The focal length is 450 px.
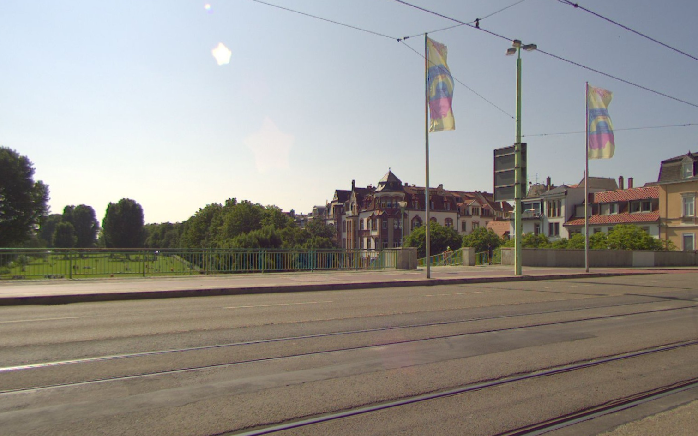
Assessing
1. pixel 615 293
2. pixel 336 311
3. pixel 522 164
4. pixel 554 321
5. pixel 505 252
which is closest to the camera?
pixel 554 321

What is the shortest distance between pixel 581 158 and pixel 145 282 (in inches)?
879

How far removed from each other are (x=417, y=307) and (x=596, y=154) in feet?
63.0

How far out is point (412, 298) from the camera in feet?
39.4

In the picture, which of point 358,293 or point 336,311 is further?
point 358,293

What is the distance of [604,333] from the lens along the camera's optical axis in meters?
7.02

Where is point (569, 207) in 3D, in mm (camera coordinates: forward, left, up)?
(61971, -30059, 1282)

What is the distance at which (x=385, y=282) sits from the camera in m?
17.2

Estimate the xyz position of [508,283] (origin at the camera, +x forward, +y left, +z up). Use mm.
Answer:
(16833, -5924, -2337)

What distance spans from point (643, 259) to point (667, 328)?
3121 centimetres

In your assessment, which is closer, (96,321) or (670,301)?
(96,321)

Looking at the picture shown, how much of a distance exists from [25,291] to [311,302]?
744cm

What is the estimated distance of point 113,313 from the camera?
364 inches

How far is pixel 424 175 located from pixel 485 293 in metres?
7.04

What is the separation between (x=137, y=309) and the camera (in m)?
9.69

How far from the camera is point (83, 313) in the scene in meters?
9.19

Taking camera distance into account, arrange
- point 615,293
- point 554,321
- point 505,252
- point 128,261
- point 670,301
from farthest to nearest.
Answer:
point 505,252 → point 128,261 → point 615,293 → point 670,301 → point 554,321

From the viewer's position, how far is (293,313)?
9385 millimetres

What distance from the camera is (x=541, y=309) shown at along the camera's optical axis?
9.60 metres

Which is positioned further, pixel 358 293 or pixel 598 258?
pixel 598 258

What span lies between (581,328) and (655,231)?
171 feet

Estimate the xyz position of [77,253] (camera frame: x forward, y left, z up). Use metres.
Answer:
(16.62, 9.96, -1.25)

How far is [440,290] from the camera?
553 inches
